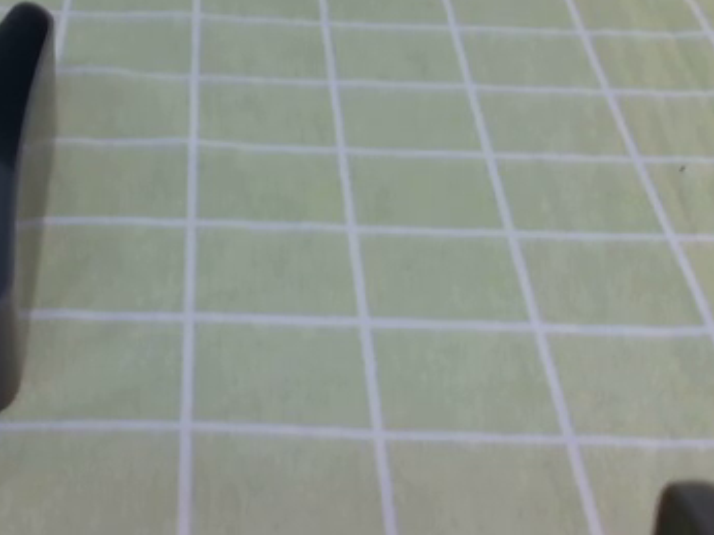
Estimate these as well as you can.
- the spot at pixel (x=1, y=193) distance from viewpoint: 15 inches.
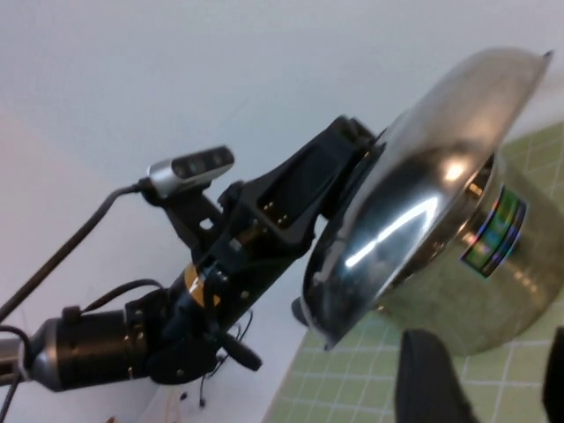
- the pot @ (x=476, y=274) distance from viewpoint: 18 inches.
